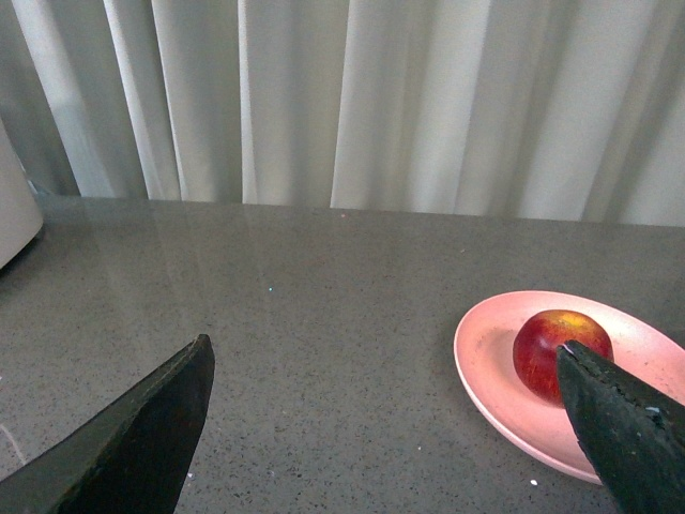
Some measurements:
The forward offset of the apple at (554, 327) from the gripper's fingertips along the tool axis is 0.208 m.
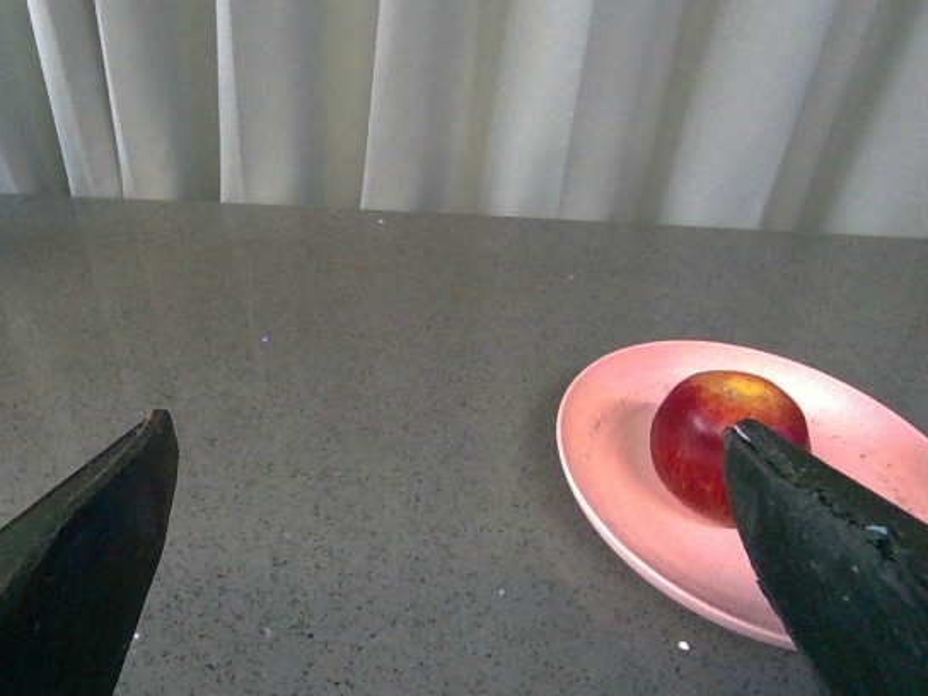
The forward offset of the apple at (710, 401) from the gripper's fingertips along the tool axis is 0.208 m.
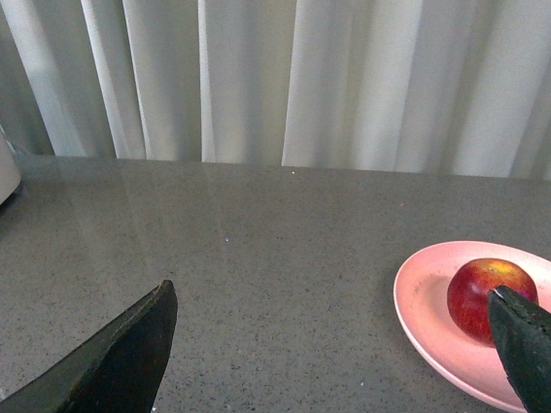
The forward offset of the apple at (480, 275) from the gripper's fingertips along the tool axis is 0.208 m.
